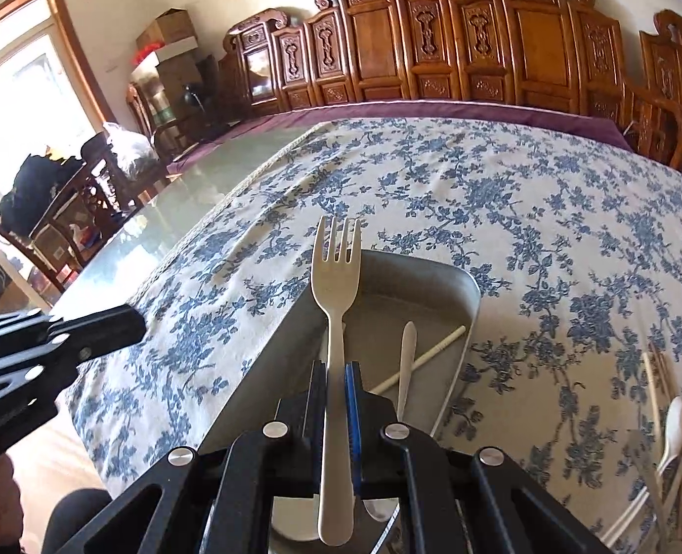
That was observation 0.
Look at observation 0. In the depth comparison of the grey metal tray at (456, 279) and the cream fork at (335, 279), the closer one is the cream fork.
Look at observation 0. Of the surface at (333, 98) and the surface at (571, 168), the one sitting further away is the surface at (333, 98).
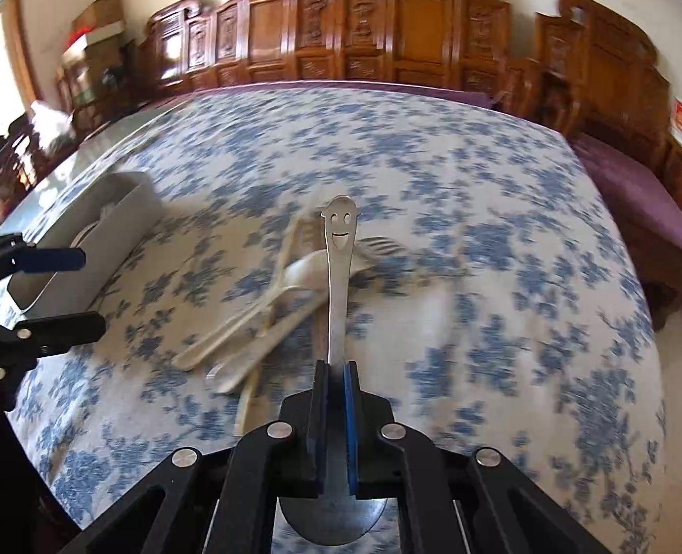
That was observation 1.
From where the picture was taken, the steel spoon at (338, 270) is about 14.5 centimeters away.
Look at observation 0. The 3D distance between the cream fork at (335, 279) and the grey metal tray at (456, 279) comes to 9.8 centimeters.
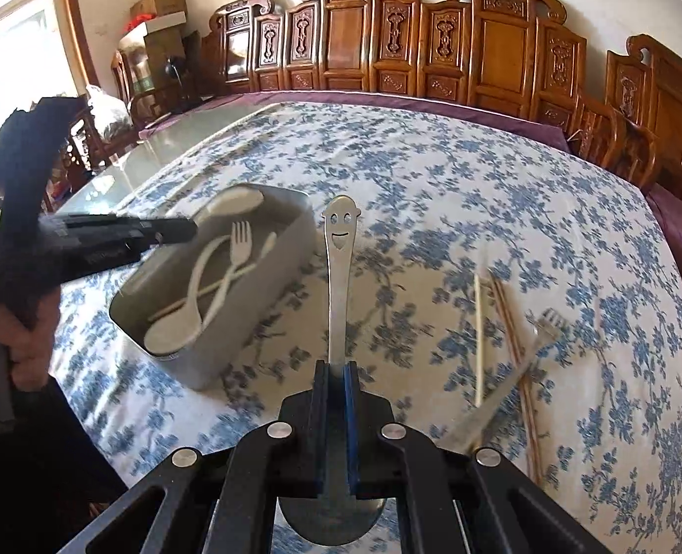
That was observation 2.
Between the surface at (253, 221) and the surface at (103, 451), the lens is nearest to the surface at (103, 451).
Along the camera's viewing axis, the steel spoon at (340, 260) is 14.4 centimeters out.
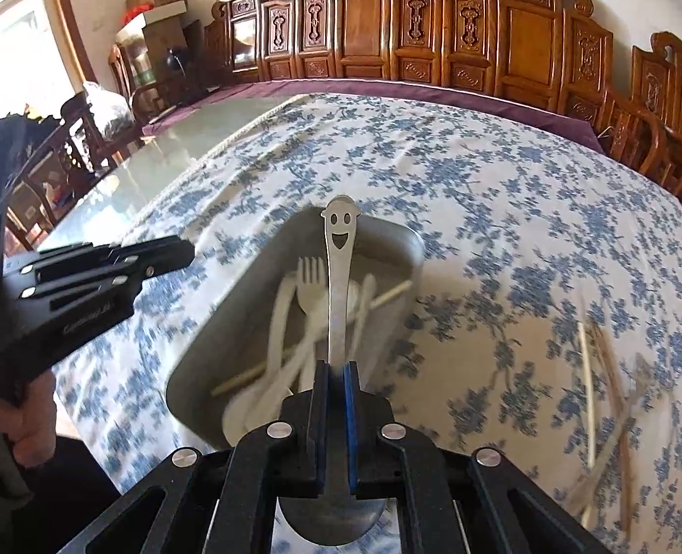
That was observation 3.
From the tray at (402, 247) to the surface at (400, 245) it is 0.3 centimeters.
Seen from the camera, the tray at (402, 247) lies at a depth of 25.4 centimeters.
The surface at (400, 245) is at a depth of 25.3 centimeters.
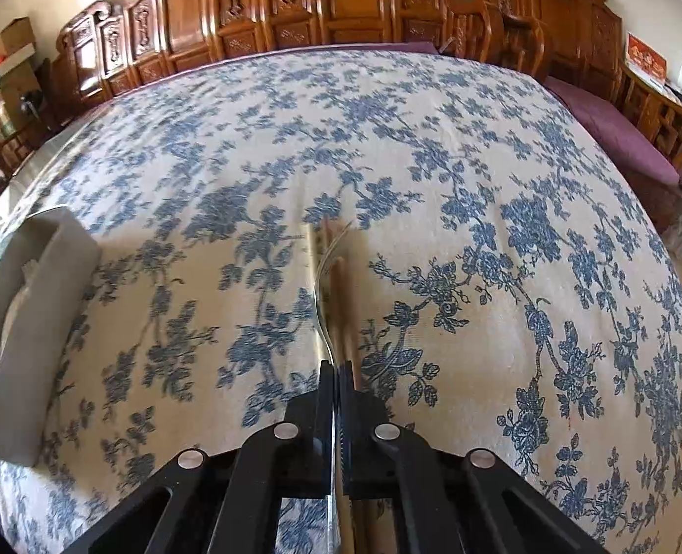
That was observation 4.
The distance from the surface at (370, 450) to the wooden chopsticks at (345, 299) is 9.8 centimeters.
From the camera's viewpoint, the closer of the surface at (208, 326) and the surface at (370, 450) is the surface at (370, 450).
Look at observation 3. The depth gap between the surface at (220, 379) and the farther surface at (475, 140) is 22.1 centimeters.
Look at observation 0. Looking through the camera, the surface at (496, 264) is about 26.4 centimeters away.
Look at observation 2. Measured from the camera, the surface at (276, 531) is 14.4 centimeters away.
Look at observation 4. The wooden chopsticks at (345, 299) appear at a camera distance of 16.4 centimeters.
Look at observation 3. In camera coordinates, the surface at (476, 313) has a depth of 24.4 centimeters.
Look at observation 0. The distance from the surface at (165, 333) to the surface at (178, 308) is 3.8 centimeters.
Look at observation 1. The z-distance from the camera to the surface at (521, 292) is 21.1 centimeters.
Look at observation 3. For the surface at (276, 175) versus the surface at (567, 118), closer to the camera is the surface at (276, 175).
